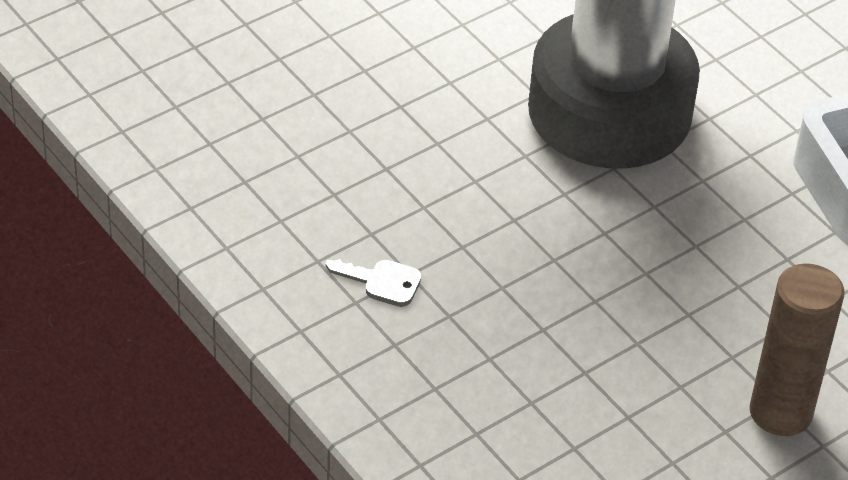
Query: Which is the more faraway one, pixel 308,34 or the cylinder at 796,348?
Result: pixel 308,34
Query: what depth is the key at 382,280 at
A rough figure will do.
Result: 1.02 m
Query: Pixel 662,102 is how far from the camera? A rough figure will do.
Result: 1.05 m
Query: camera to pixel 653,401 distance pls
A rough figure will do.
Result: 0.99 m
